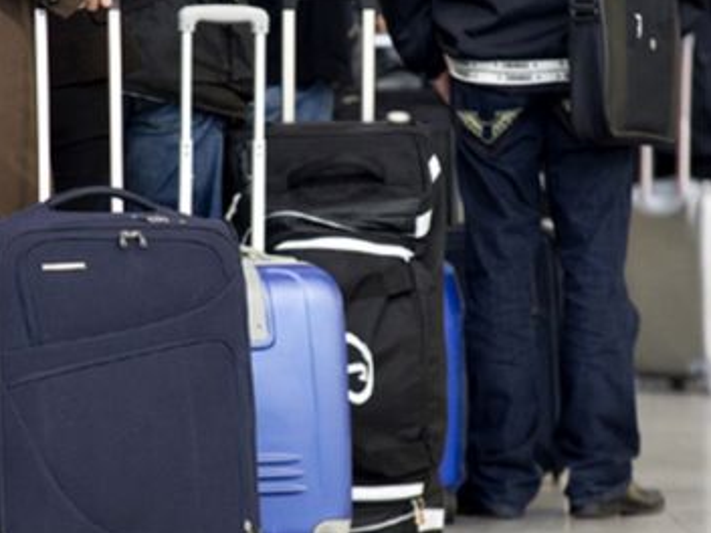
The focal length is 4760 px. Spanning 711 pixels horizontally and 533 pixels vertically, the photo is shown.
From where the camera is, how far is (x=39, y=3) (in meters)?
7.63

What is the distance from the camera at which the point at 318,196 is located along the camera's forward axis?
8625 mm

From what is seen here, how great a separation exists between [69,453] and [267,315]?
89 centimetres

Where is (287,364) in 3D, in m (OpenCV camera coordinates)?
(-0.12, 0.17, 8.09)

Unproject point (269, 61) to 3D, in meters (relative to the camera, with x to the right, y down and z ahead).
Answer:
(-0.19, -0.45, 10.41)

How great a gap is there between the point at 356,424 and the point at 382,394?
2.9 inches

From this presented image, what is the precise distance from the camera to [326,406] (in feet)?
26.7

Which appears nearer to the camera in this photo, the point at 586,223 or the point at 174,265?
the point at 174,265

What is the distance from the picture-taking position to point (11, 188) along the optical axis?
24.9 feet

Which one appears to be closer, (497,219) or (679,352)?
(497,219)

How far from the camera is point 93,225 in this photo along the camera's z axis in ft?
24.1

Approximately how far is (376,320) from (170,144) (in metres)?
0.59

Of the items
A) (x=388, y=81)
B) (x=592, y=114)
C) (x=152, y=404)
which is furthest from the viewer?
(x=388, y=81)

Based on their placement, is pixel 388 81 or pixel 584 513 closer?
pixel 584 513

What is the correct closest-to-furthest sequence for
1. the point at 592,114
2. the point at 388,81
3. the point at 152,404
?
the point at 152,404, the point at 592,114, the point at 388,81

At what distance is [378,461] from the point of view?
28.1 ft

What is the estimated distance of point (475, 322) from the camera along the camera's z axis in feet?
31.7

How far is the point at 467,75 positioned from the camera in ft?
31.0

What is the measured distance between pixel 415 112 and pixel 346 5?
1.53 m

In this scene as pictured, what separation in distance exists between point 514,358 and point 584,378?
148 millimetres

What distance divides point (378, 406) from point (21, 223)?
4.75ft

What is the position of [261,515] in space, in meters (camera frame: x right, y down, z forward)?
(-0.16, 0.42, 8.00)

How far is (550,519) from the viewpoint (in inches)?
379
